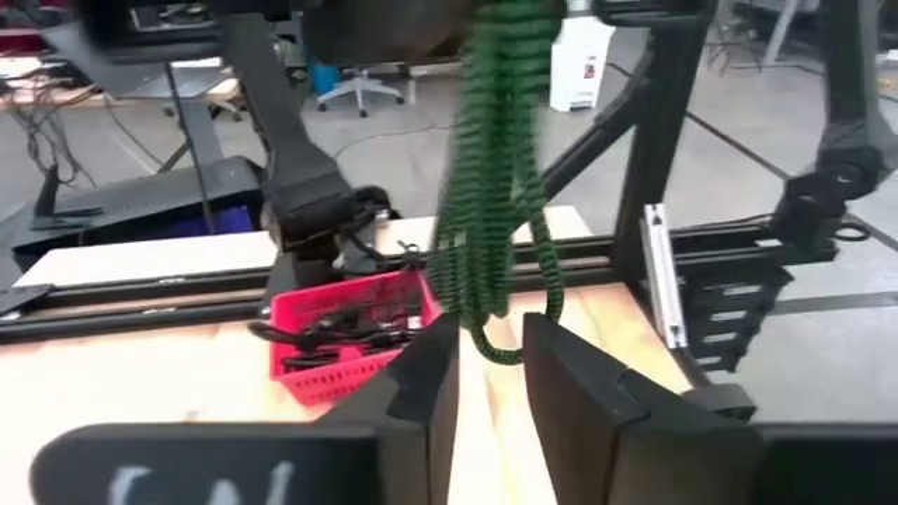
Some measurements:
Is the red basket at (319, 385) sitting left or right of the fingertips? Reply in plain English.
Left.
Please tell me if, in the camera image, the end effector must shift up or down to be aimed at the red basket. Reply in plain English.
Down from the camera's view.
